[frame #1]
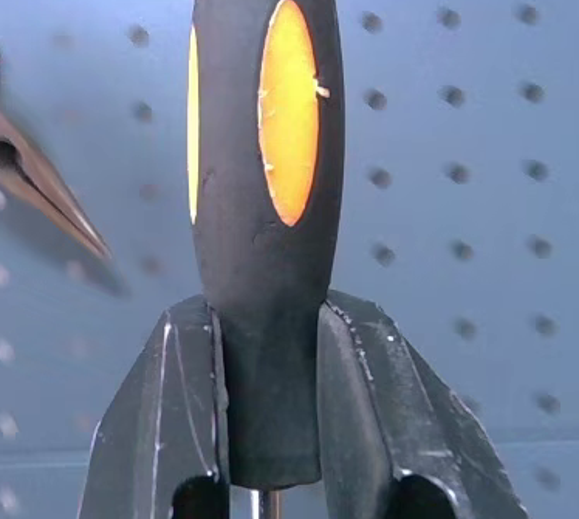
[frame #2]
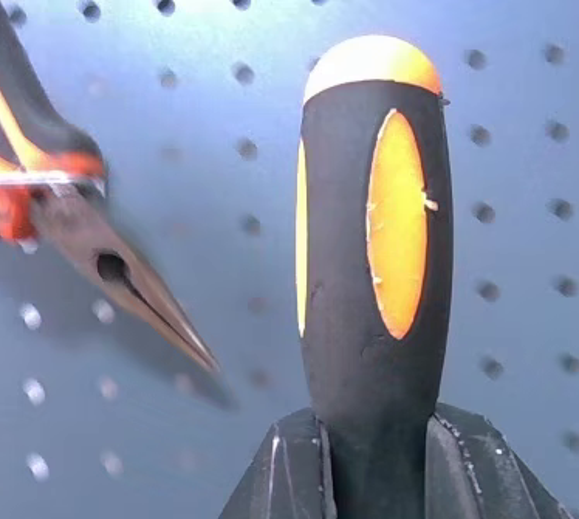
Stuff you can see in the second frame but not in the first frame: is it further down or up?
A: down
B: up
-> B
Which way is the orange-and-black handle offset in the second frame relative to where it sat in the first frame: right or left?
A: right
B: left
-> A
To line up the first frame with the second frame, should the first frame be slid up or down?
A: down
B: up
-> A
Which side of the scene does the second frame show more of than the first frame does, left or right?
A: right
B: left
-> B
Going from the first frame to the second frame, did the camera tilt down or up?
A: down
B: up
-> B
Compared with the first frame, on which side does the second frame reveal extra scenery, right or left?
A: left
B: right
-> A
